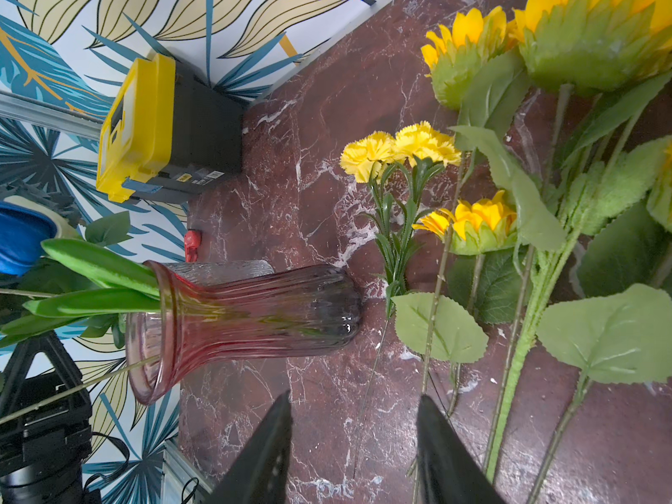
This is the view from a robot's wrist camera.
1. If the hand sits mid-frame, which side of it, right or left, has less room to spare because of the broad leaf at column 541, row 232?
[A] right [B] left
A
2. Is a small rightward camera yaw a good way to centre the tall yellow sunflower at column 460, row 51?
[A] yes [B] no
A
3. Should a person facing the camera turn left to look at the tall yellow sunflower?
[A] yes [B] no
A
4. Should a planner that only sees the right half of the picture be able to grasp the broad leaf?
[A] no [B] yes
B
